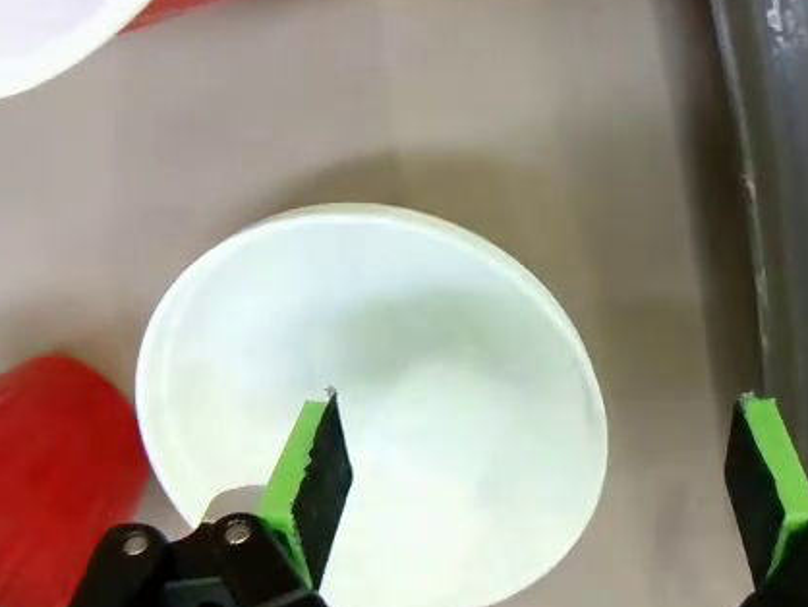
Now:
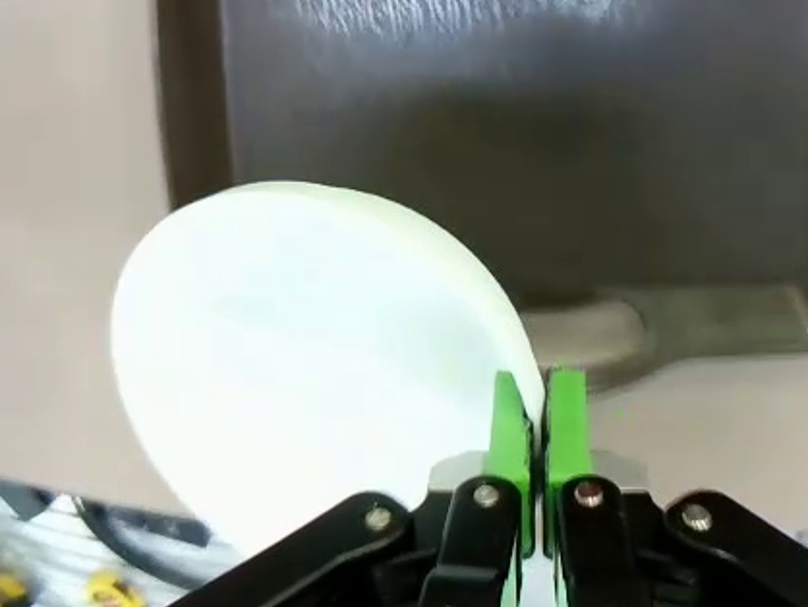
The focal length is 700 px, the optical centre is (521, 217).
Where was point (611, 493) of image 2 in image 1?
on the gripper
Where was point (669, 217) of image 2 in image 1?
out of view
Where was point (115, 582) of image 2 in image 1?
out of view
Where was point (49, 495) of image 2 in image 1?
out of view
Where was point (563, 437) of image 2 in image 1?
on the gripper
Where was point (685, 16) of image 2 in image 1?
out of view
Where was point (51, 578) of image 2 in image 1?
out of view
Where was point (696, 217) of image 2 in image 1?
out of view
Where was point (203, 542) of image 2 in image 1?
out of view
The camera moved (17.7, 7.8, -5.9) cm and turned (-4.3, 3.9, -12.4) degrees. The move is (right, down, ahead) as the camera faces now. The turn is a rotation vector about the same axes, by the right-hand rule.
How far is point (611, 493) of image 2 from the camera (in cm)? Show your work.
Same point in image 1: it moves with the camera, so can't triangulate
Estimated depth ≈ 10.5 cm
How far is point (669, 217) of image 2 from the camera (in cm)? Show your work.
Same point in image 1: out of view, so can't triangulate
Estimated depth ≈ 27.7 cm
